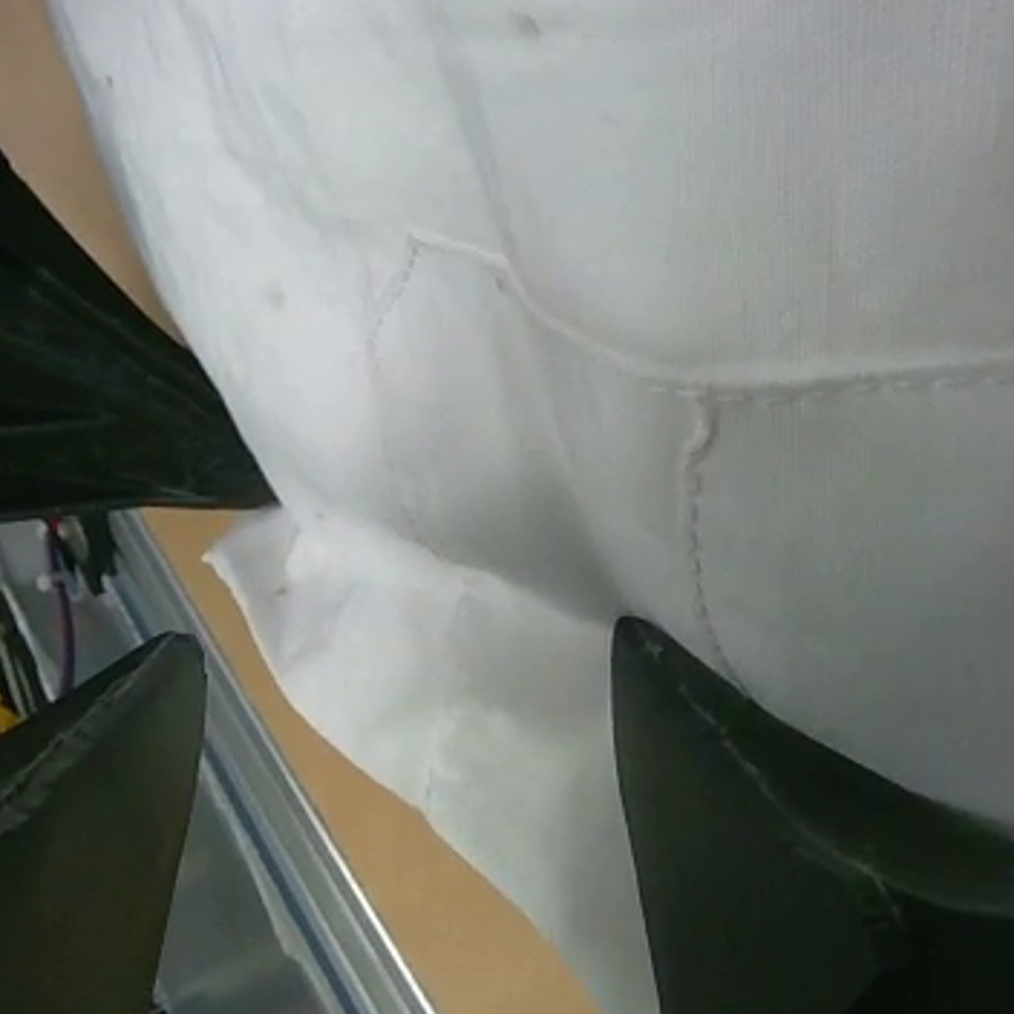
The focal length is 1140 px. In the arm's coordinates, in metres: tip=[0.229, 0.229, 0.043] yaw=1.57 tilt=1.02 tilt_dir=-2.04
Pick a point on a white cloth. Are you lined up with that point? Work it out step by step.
White cloth: pixel (669, 208)
Spot straight below the gripper: (546, 596)
Error right in the image ≈ 0.028 m
Error up in the image ≈ 0.061 m
Image right, in the arm's axes = (cos(yaw), sin(yaw)) = (cos(1.57), sin(1.57)) = (0.001, 1.000)
Image up, in the arm's axes = (-sin(yaw), cos(yaw)) = (-1.000, 0.001)
Move = error right × image right + error up × image up = 0.028 × (0.001, 1.000) + 0.061 × (-1.000, 0.001) = (-0.061, 0.028) m
New position = tip + move = (0.229, 0.229) + (-0.061, 0.028) = (0.168, 0.257) m
Length of the move = √((-0.061)² + 0.028²) = 0.067 m
Lined up (within 0.02 m)? 0.067 ≥ 0.02, so no
